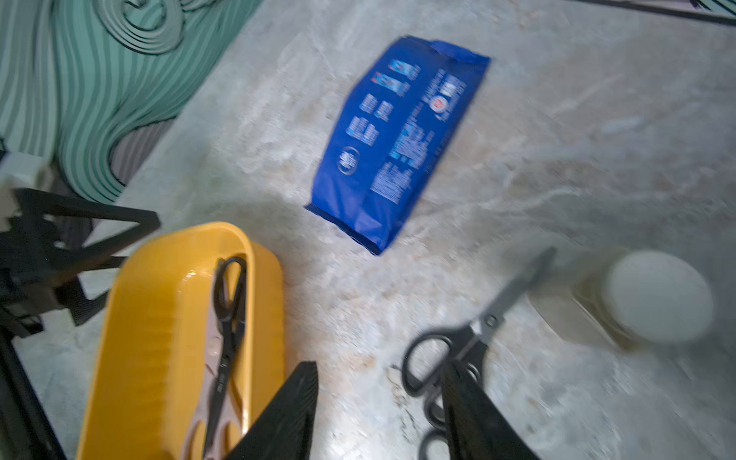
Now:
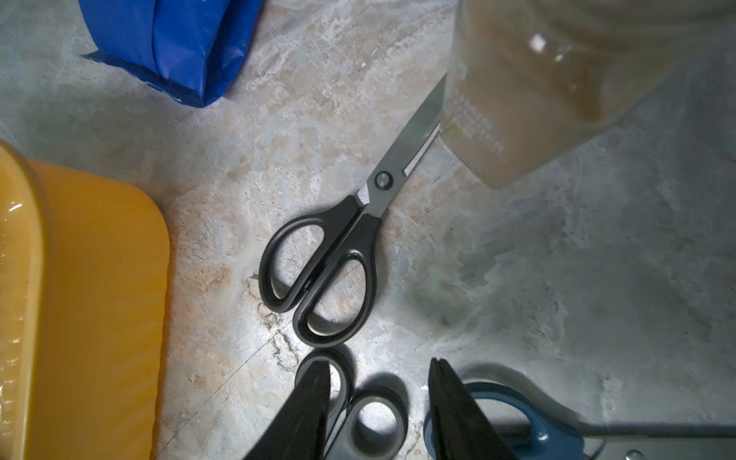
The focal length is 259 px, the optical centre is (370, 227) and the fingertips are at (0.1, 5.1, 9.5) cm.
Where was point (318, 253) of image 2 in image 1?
[444, 361]
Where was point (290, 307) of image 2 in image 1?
[419, 395]
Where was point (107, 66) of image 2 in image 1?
[313, 214]
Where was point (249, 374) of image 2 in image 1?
[380, 440]
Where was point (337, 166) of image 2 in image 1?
[457, 303]
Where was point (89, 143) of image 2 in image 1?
[289, 254]
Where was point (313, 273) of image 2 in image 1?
[439, 374]
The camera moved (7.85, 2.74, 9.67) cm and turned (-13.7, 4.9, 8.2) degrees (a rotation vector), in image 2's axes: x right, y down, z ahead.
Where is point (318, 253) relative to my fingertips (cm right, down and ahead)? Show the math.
Same point in image 1: (444, 361)
Lens distortion: small
With the camera's turn undone = (444, 361) rotated by (13.7, -4.9, -8.2) degrees = (428, 279)
Parallax in x = 428 - 318 = 110 px
Pixels from centre = 428 - 370 = 58 px
Depth = (focal length · move right - pixels from centre · move ahead) / parallax = (259 · 7.85 - 58 · 9.67) / 110 = (2033.15 - 560.86) / 110 = 1472.29 / 110 = 13.4 cm
Right of the camera = (x - centre x) · depth / focal length = (318 - 370) · 13.4 / 259 = -2.7 cm
Down from the camera = (y - centre y) · depth / focal length = (253 - 227) · 13.4 / 259 = 1.3 cm
From the fingertips = (right, down, depth) - fingertips = (-2.7, 1.3, 13.4) - (0.1, 5.1, 9.5) = (-2.8, -3.8, 3.9) cm
Between the fingers? no
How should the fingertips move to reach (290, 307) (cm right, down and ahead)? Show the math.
Same point in image 1: (419, 395)
Lens distortion: small
With the camera's turn undone = (419, 395) rotated by (13.7, -4.9, -8.2) degrees = (409, 310)
Parallax in x = 409 - 290 = 119 px
Pixels from centre = 409 - 370 = 39 px
Depth = (focal length · move right - pixels from centre · move ahead) / parallax = (259 · 7.85 - 39 · 9.67) / 119 = (2033.15 - 377.13) / 119 = 1656.02 / 119 = 13.9 cm
Right of the camera ≈ -4.3 cm
Down from the camera ≈ 4.0 cm
From the fingertips = (right, down, depth) - fingertips = (-4.3, 4.0, 13.9) - (0.1, 5.1, 9.5) = (-4.4, -1.1, 4.4) cm
Between the fingers? no
